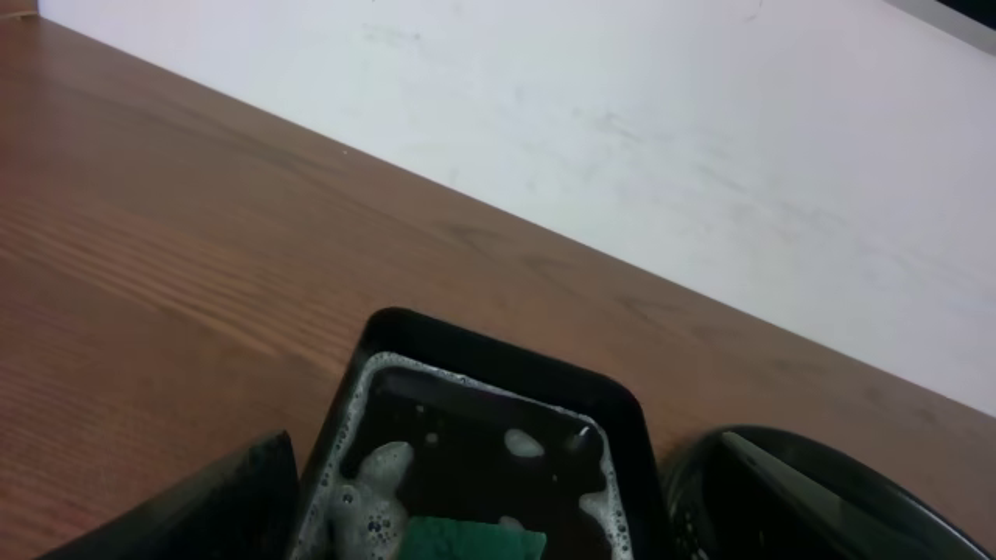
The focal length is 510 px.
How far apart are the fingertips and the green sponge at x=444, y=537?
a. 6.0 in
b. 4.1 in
a
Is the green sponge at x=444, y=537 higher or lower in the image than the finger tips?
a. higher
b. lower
b
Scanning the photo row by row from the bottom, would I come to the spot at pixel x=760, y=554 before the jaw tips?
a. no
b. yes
b
